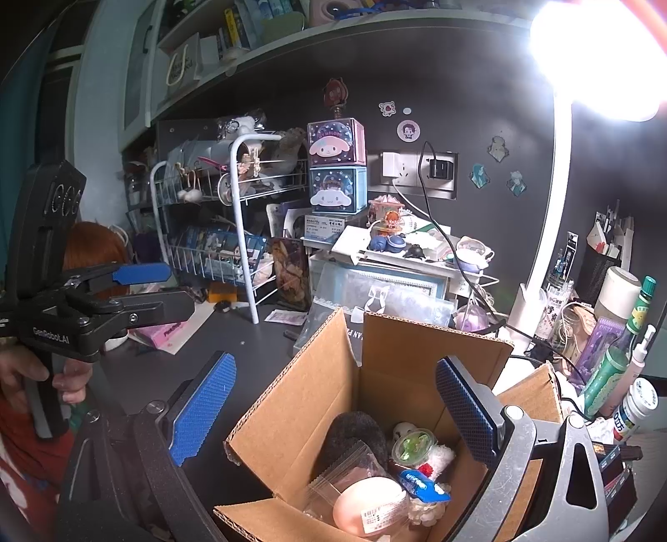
Input: Between the open cardboard box @ (324, 384) and the dark fuzzy ball @ (354, 433), what's the distance (cm)? Roughly is fine. Write numbers in words.
Output: five centimetres
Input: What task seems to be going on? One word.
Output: Packing
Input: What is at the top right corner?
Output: It is a bright, glowing lamp.
Input: Please estimate how far the small green-lidded cup @ (412, 446) lies from the point @ (421, 483). Report lengths in cm. Roughly is fine. Write numbers in words.
Output: six centimetres
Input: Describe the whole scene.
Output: Gripper jaws with blue pads reach over an open cardboard box holding small items on a cluttered dark desk. Behind it are a white wire rack, stacked colorful boxes and a bright lamp, with bottles on the right. On the left, a person's hand holds another gripper.
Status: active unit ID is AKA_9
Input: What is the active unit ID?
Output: The active unit ID is AKA_9.
